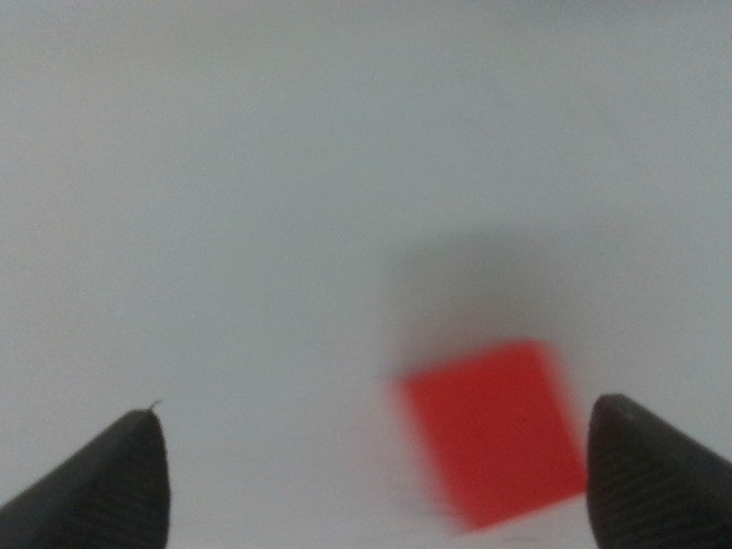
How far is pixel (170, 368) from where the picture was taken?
27.2 cm.
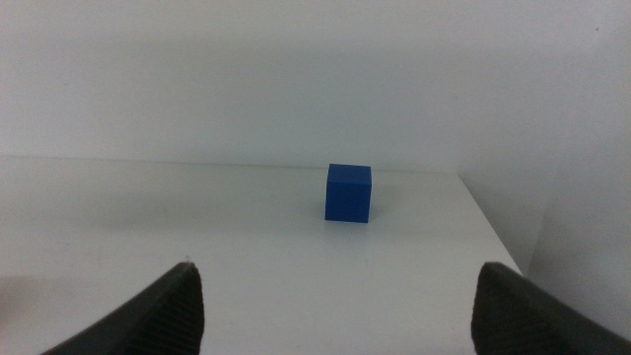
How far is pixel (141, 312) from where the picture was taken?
8.9 cm.
